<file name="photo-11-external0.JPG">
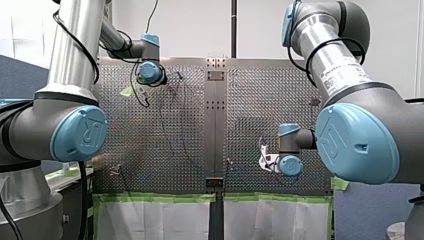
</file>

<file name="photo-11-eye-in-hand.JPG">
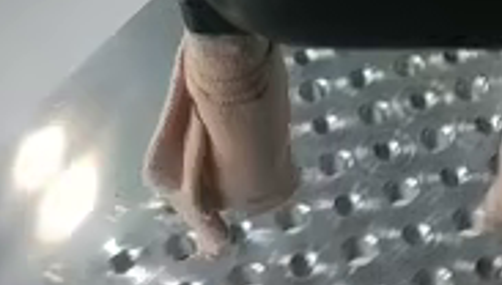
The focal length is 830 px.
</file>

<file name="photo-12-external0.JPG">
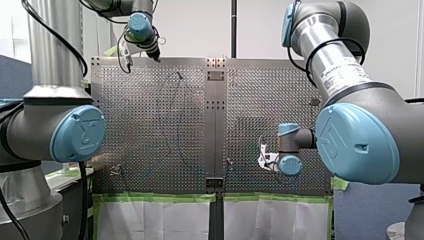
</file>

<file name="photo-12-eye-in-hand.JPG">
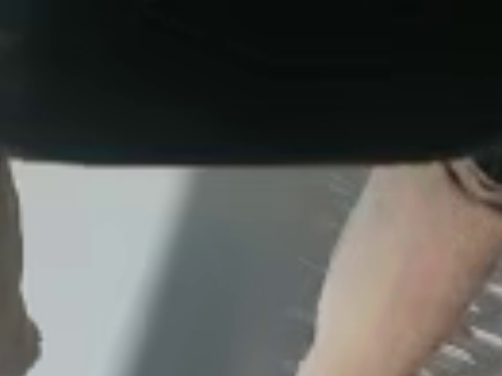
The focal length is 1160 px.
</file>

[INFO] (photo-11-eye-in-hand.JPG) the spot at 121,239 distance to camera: 22 centimeters
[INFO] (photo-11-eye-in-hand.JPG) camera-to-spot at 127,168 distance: 23 centimeters
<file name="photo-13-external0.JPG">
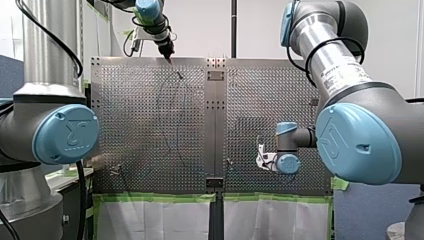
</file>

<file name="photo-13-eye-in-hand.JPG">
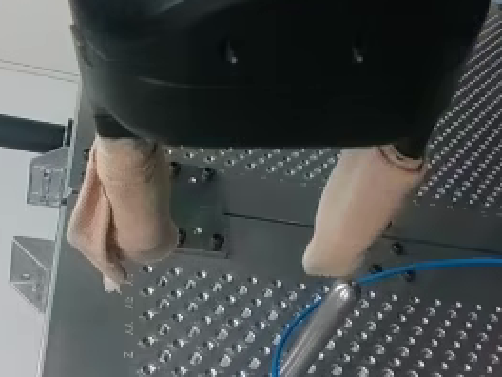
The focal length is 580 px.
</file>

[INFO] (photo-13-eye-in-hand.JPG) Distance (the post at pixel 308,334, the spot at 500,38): 95 centimeters
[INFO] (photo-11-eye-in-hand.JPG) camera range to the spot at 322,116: 23 centimeters
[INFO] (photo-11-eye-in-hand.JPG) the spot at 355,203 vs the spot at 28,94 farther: The spot at 28,94
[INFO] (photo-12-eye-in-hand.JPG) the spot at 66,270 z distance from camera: 37 centimeters
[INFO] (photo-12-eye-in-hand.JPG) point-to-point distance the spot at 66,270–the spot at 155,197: 4 centimeters
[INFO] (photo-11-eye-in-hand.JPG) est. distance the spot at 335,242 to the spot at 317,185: 2 centimeters
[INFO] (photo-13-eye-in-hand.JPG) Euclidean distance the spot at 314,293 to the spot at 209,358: 11 centimeters
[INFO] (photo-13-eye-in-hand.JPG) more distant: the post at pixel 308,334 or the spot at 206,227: The spot at 206,227
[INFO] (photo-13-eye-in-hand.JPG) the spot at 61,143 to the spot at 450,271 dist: 37 centimeters
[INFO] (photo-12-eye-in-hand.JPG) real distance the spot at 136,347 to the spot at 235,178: 8 centimeters
